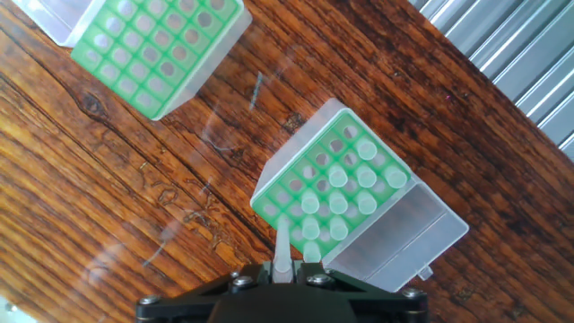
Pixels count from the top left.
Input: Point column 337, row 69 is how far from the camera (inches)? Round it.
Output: 18
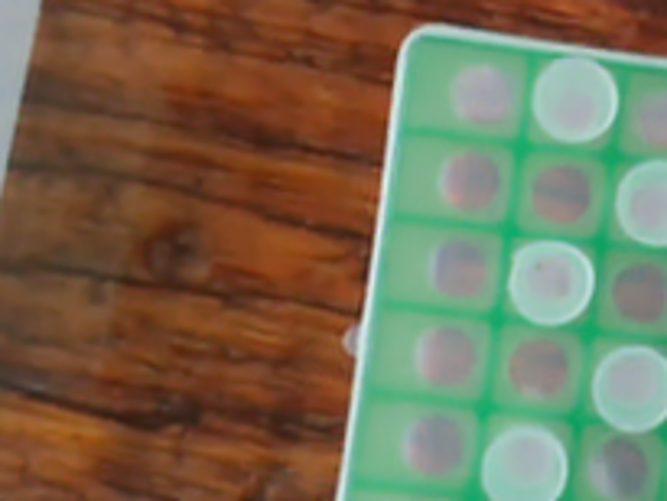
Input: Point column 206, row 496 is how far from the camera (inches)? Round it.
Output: 17
